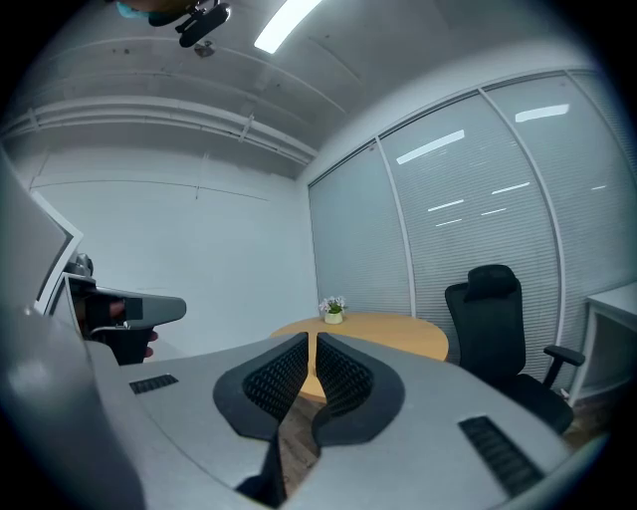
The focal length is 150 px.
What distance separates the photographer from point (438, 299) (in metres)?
0.866

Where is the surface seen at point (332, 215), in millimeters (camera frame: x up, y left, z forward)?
(450, -163, 1625)

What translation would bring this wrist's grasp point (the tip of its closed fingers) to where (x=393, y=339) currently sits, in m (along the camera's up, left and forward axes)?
(-0.346, -0.370, 0.522)

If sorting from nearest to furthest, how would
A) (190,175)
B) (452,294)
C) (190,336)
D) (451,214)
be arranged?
(452,294), (451,214), (190,336), (190,175)

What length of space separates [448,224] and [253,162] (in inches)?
88.10

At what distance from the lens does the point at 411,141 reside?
982mm

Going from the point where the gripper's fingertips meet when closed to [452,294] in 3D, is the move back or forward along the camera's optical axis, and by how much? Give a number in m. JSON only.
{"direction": "forward", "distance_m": 0.556}

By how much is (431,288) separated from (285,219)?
1.718 metres

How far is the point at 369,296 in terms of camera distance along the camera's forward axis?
127.5cm

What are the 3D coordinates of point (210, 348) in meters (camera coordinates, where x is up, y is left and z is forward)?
(-0.830, 0.973, 1.065)

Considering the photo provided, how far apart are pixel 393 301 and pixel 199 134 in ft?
9.356

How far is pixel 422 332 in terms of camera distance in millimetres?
624

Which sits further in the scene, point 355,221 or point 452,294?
point 355,221

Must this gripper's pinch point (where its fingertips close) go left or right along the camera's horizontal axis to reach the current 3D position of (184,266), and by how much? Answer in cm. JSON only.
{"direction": "left", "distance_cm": 118.8}

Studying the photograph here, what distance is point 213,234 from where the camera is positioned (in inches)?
51.50

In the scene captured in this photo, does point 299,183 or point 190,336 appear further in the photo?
point 299,183

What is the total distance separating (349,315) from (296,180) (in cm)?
198.8

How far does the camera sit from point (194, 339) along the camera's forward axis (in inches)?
39.56

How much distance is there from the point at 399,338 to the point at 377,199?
110.3 cm

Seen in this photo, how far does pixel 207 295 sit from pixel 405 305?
1690 millimetres

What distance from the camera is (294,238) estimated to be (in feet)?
6.278

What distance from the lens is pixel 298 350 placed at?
90mm

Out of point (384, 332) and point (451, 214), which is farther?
point (451, 214)

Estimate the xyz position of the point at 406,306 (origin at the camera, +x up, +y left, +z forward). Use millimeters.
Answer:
(-387, -685, 1039)

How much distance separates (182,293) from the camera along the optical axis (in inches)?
40.62

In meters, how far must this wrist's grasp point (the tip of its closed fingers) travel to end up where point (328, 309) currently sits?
0.922

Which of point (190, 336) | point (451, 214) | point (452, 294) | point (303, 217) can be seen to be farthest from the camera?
point (303, 217)
